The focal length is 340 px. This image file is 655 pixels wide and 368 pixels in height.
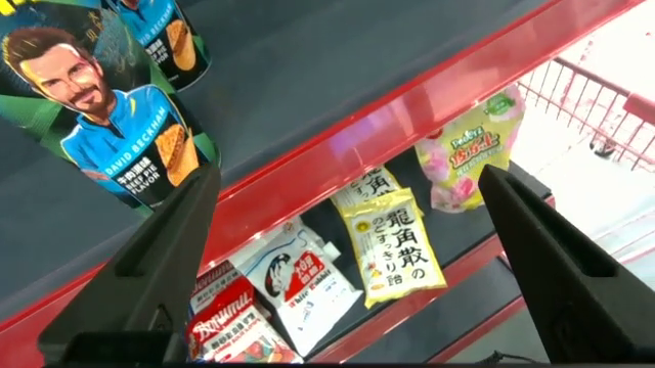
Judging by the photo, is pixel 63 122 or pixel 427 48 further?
pixel 427 48

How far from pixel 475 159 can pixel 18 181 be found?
55.1 centimetres

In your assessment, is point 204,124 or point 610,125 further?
point 610,125

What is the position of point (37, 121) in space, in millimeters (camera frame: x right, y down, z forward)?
(-121, -29, 141)

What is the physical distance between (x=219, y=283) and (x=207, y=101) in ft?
1.451

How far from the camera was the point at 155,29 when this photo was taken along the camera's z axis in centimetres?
24.7

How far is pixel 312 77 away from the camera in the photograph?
0.242 meters

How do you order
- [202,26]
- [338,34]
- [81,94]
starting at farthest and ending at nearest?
[202,26] > [338,34] > [81,94]

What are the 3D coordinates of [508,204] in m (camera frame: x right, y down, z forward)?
(0.060, 0.005, 0.111)

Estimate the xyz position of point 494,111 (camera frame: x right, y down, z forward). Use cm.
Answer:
(24.7, -11.5, 49.6)

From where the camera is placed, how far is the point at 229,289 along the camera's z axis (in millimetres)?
585

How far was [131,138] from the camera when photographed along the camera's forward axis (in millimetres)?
163

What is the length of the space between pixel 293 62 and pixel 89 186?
0.173m

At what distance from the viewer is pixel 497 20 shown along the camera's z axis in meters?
0.225

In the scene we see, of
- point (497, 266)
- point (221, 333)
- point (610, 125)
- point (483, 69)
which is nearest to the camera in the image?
point (483, 69)

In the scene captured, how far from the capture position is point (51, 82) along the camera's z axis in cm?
13.5

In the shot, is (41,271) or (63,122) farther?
(41,271)

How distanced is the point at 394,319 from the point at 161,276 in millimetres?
530

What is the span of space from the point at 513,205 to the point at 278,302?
501 mm

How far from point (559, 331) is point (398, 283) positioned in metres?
0.468

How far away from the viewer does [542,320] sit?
94mm

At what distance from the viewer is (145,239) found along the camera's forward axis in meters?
0.089

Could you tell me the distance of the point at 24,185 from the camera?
0.266 metres
